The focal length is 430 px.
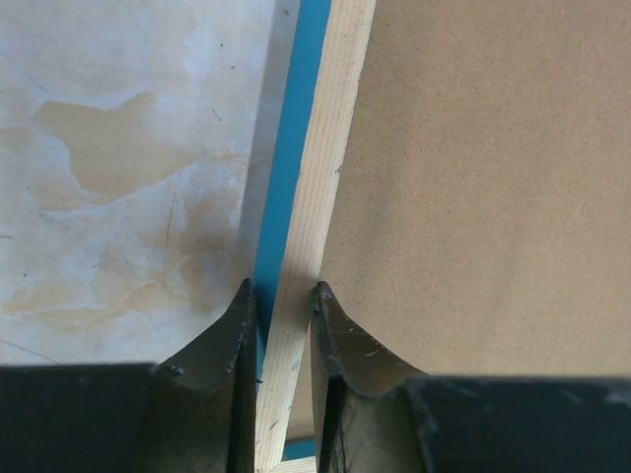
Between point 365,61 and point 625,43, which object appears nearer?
point 365,61

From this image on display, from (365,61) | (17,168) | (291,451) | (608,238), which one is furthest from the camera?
(608,238)

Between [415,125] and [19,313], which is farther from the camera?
[415,125]

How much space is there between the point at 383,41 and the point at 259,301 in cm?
9.6

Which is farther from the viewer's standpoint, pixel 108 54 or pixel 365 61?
pixel 365 61

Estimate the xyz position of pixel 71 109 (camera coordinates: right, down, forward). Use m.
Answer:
(-0.066, -0.034, 0.110)

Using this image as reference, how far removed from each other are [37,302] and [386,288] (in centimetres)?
12.3

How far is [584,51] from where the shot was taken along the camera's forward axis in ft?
0.601

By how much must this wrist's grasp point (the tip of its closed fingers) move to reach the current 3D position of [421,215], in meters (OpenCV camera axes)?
(0.051, -0.028, 0.021)

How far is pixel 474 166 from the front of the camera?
175mm

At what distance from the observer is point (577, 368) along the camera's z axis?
0.843 ft

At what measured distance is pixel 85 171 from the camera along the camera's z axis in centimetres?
11.6

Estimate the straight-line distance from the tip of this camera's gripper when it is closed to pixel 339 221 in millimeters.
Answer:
31

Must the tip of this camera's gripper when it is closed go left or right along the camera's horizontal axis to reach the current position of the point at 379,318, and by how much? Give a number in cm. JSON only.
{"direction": "right", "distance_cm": 3.6}

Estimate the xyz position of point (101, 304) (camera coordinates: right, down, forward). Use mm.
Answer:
(-67, 21, 128)

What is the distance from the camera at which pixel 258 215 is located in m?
0.145

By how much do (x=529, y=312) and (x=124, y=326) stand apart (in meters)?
0.190

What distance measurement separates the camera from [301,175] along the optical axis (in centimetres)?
13.1

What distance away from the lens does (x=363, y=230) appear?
0.160 meters

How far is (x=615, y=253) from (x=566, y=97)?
10.2 cm

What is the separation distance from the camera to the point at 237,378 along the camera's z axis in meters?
0.084

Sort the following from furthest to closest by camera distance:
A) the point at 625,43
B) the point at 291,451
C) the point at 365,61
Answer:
1. the point at 625,43
2. the point at 291,451
3. the point at 365,61

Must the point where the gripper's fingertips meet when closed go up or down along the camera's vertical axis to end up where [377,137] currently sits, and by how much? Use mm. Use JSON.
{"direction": "up", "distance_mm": 54}

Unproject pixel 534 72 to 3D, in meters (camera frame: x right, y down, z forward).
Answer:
(0.087, -0.066, 0.175)

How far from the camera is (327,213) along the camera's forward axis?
0.452 feet

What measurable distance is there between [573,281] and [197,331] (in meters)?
0.193

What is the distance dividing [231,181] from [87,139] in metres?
0.044
